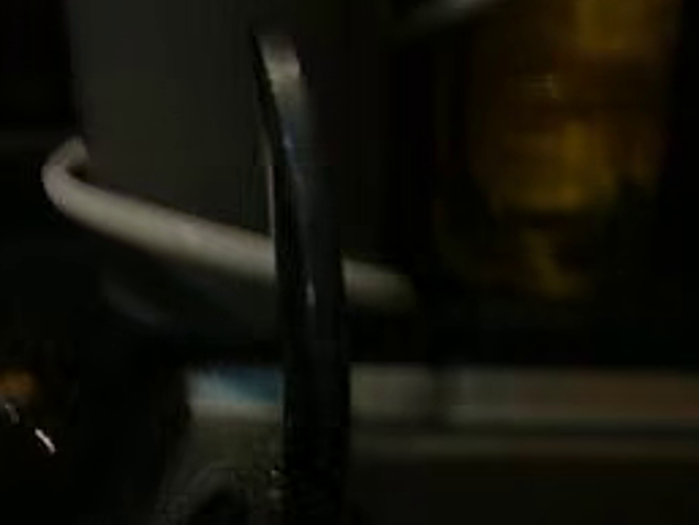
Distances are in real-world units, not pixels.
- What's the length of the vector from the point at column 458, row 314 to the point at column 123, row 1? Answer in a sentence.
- The distance separating the point at column 458, row 314 and the point at column 123, row 1 is roughly 16.0 centimeters.
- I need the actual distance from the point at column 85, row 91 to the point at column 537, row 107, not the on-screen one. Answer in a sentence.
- The vector from the point at column 85, row 91 to the point at column 537, row 107 has a length of 16.3 centimeters.
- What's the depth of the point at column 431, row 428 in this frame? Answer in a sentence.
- The point at column 431, row 428 lies at roughly 38.3 centimeters from the camera.
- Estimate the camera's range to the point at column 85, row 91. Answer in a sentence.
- The scene depth at the point at column 85, row 91 is 38.6 centimeters.
